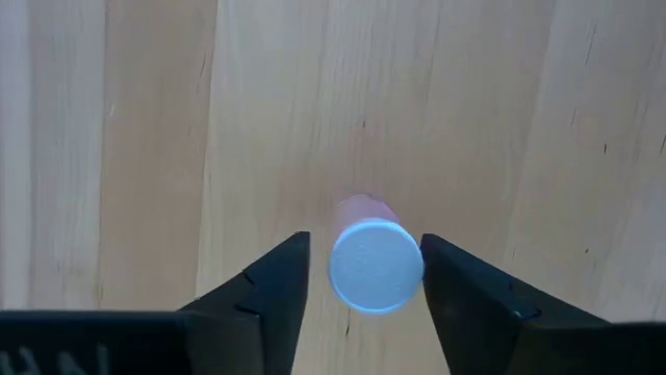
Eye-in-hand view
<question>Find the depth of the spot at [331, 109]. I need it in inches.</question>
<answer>~5.8 inches</answer>
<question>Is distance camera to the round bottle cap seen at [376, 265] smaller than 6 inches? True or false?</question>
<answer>true</answer>
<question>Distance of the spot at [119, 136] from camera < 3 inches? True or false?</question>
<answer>false</answer>
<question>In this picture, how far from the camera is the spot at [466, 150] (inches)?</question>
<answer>~5.9 inches</answer>
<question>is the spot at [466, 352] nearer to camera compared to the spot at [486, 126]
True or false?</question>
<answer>true</answer>
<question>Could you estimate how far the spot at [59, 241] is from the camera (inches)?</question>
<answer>~6.3 inches</answer>
